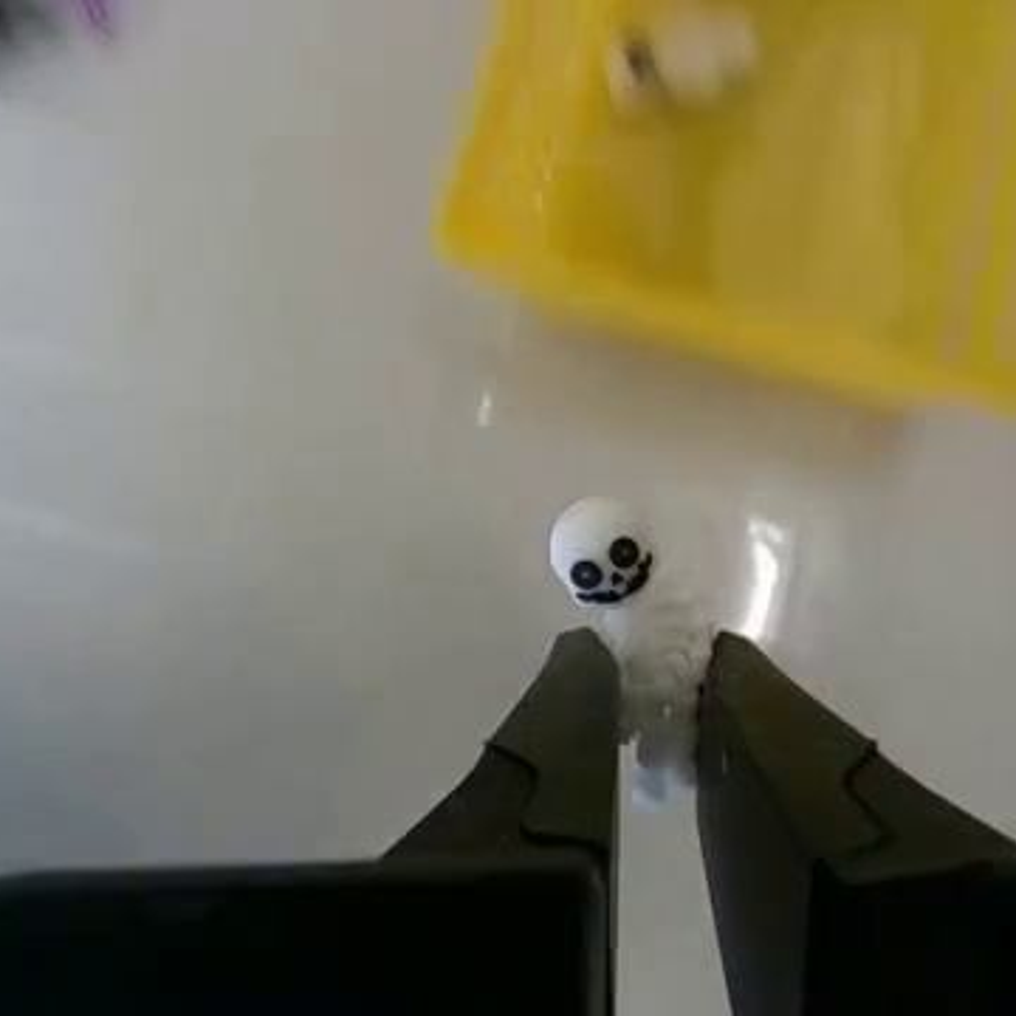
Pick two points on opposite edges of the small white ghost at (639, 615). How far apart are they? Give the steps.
True size: about 3.1 cm
Edge pixels: (596, 497), (693, 762)
Size in the image = sqrt((693 - 596)^2 + (762 - 497)^2) = 282 px
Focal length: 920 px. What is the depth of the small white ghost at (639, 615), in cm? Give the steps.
Depth = focal length * true size / size in the image = 920 * 3.1 / 282 = 10.1 cm
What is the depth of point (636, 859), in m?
0.199
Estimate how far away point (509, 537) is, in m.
0.207
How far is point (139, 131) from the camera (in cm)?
21.8
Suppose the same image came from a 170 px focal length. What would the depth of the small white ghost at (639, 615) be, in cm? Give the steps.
Depth = focal length * true size / size in the image = 170 * 3.1 / 282 = 1.9 cm
